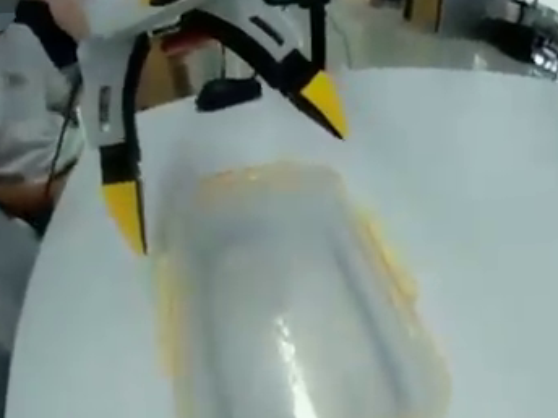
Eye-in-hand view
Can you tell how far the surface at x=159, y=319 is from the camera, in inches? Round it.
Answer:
9
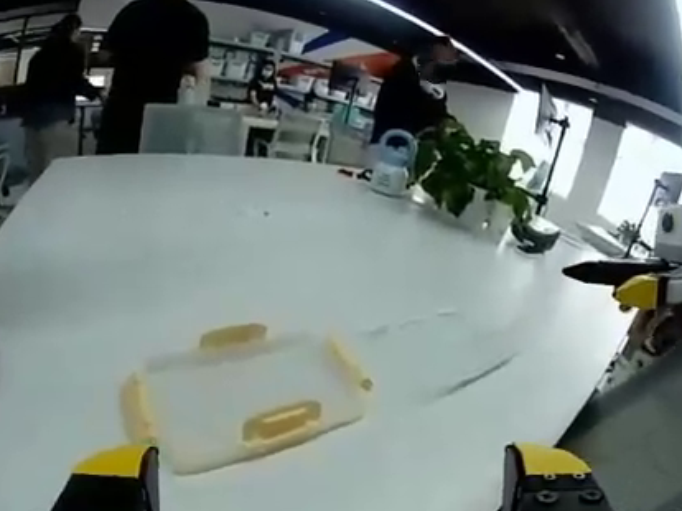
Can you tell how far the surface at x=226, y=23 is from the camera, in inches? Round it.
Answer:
174
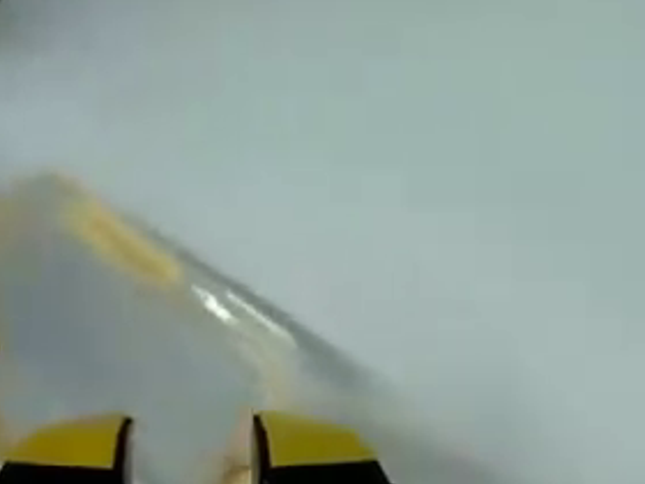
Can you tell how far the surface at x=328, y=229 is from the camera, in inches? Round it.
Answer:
9
